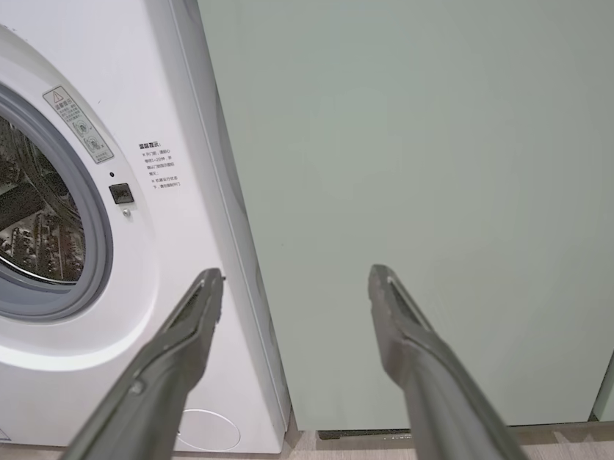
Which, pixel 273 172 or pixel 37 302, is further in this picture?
pixel 37 302

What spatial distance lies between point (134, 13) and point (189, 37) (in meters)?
0.046

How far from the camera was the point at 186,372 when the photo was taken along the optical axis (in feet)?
0.251

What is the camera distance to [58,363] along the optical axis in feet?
1.714

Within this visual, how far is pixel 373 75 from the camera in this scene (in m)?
0.307

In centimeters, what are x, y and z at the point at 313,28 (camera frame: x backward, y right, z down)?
(-29.1, 0.5, -16.5)

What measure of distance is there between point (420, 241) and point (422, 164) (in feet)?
0.273

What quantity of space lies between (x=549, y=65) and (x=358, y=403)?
1.484 ft

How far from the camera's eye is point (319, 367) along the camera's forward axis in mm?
476

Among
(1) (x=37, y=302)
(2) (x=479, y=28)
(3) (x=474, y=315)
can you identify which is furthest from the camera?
(1) (x=37, y=302)

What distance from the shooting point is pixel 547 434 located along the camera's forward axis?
1.905ft

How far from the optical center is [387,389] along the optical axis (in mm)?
492

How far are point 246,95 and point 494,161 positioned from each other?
0.236m

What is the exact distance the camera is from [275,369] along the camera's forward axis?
521mm

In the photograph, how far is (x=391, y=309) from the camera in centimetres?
8.4

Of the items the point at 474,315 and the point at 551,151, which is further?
the point at 474,315

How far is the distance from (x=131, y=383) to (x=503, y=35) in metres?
0.349

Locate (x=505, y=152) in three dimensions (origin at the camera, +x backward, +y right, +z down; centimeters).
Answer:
(-33.5, 18.3, -7.1)

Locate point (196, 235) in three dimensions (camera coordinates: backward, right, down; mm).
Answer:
(-384, -119, 7)

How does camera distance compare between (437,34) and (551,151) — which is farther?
(551,151)

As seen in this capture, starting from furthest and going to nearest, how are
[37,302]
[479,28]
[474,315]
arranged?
1. [37,302]
2. [474,315]
3. [479,28]

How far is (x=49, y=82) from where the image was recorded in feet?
1.092

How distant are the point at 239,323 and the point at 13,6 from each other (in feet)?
1.273
